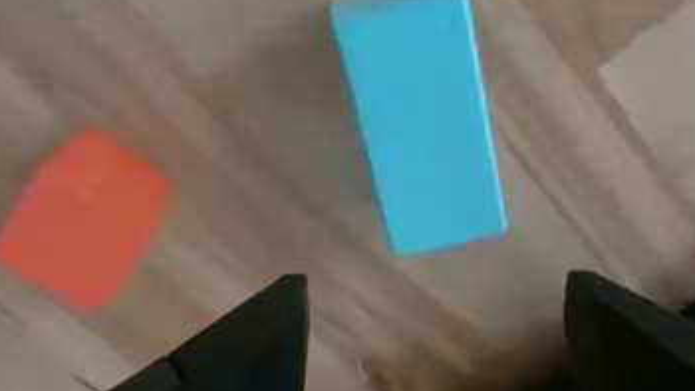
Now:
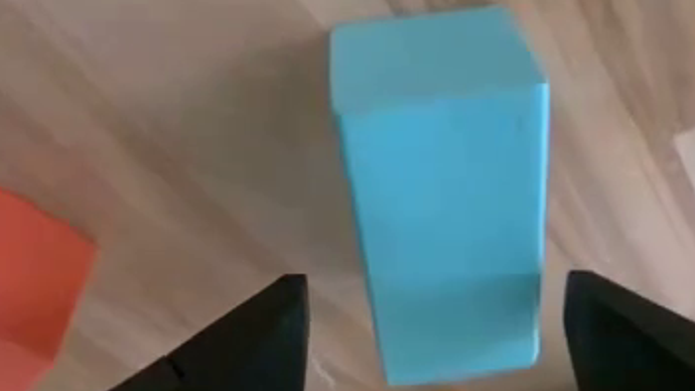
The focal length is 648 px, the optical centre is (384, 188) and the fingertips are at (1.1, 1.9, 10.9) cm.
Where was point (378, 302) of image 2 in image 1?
[384, 197]
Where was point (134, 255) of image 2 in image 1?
[203, 194]
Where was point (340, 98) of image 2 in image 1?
[338, 25]
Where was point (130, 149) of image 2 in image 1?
[202, 105]
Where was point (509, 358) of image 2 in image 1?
[486, 226]
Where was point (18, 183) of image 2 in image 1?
[128, 136]
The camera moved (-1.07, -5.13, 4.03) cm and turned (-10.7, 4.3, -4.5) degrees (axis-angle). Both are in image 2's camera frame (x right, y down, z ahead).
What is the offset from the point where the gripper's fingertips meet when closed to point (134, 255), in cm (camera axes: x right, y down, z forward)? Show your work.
Match in image 1: (203, 194)
Lens distortion: small
Without the rotation = (203, 194) rotated by (10.7, -4.3, 4.5) degrees = (150, 53)
Disparity in y = 53 − 255 = -202 px
Pixels from centre = 53 − 188 = -135 px
Depth = (focal length × move down − pixels from centre × move ahead) ÷ disparity = (648 × (-5.13) − (-135) × 4.03) ÷ (-202) = (-3324.24 − (-544.05)) ÷ (-202) = -2780.19 ÷ (-202) = 13.8 cm
Right of the camera = (x − centre x) × depth ÷ focal length = (134 − 384) × 13.8 ÷ 648 = -5.3 cm
Down from the camera = (y − centre y) × depth ÷ focal length = (255 − 188) × 13.8 ÷ 648 = 1.4 cm
Offset = (right, down, depth) − fingertips = (-5.3, 1.4, 13.8) − (1.1, 1.9, 10.9) = (-6.4, -0.5, 2.9) cm
Between the fingers? no
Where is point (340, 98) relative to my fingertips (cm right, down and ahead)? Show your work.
Match in image 1: (338, 25)
Lens distortion: small
Without the rotation = (338, 25) rotated by (10.7, -4.3, 4.5) degrees = (303, -119)
Disparity in y = -119 − 98 = -217 px
Pixels from centre = -119 − 188 = -307 px
Depth = (focal length × move down − pixels from centre × move ahead) ÷ disparity = (648 × (-5.13) − (-307) × 4.03) ÷ (-217) = (-3324.24 − (-1237.21)) ÷ (-217) = -2087.03 ÷ (-217) = 9.6 cm
Right of the camera = (x − centre x) × depth ÷ focal length = (340 − 384) × 9.6 ÷ 648 = -0.7 cm
Down from the camera = (y − centre y) × depth ÷ focal length = (98 − 188) × 9.6 ÷ 648 = -1.3 cm
Offset = (right, down, depth) − fingertips = (-0.7, -1.3, 9.6) − (1.1, 1.9, 10.9) = (-1.8, -3.2, -1.3) cm
Between the fingers? no
